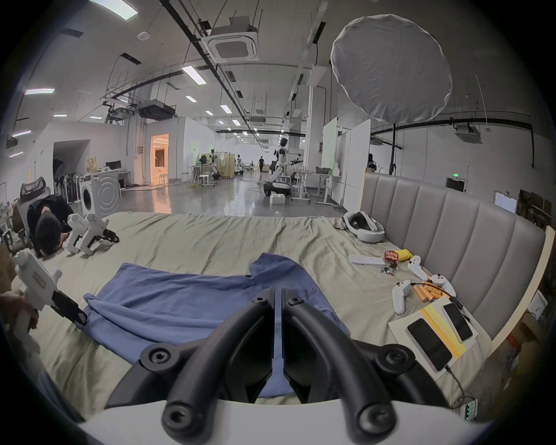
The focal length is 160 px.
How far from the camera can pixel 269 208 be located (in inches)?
129.27

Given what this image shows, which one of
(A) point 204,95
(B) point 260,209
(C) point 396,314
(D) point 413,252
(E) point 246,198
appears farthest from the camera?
(A) point 204,95

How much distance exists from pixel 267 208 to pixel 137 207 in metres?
3.18

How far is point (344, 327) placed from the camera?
12.14 inches

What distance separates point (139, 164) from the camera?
16.741ft

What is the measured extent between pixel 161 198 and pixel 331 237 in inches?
184.04

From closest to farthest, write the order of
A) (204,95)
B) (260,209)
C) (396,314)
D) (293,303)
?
(293,303) < (396,314) < (260,209) < (204,95)

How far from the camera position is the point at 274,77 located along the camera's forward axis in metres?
4.74

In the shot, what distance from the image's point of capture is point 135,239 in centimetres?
58.2

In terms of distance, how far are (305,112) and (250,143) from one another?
107.69 inches

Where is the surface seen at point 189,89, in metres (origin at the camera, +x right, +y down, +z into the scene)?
(-3.530, -5.336, 4.530)

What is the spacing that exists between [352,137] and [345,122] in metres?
3.57

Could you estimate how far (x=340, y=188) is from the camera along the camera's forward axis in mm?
3605

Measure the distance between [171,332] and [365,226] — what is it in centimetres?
94.5

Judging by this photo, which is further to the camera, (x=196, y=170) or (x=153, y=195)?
(x=196, y=170)

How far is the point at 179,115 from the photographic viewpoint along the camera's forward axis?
17.402 ft

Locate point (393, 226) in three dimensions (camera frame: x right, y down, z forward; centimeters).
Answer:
(60.2, 1.6, 72.7)

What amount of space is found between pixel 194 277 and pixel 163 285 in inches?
3.92

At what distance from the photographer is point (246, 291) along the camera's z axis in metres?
0.41

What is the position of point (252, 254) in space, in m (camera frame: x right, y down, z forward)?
(-0.093, 0.115, 0.599)

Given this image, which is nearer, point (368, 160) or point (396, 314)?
point (396, 314)

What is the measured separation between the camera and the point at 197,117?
5991 mm

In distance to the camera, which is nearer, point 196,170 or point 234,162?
point 196,170
